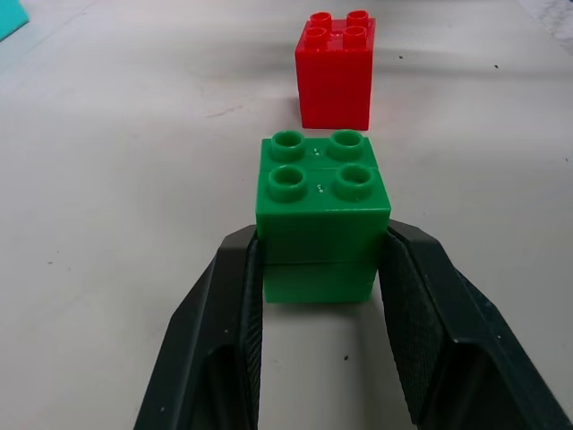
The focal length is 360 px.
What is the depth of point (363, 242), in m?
0.087
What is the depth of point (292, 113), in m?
0.158
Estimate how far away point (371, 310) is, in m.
0.092
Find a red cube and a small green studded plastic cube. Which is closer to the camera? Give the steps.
Red cube: at (335, 48), depth ≈ 12.8 cm
Small green studded plastic cube: at (323, 205), depth ≈ 8.2 cm
Compare the depths: 8.2 < 12.8
Closer: small green studded plastic cube
